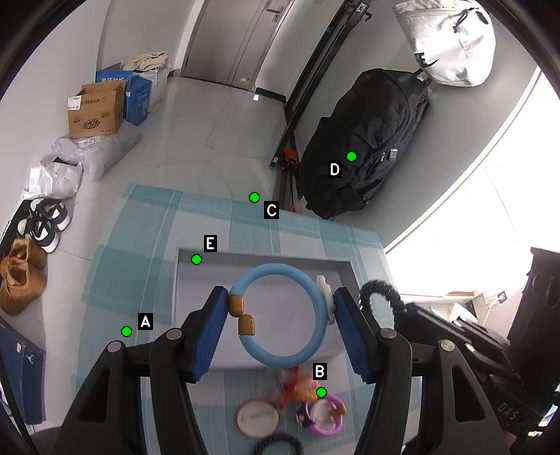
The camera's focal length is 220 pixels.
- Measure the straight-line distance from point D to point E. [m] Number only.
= 0.424
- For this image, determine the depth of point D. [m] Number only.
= 0.459
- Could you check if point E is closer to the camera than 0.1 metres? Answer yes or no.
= No.
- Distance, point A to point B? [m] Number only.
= 0.209
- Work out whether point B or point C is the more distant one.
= point C
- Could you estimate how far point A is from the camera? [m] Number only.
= 0.152
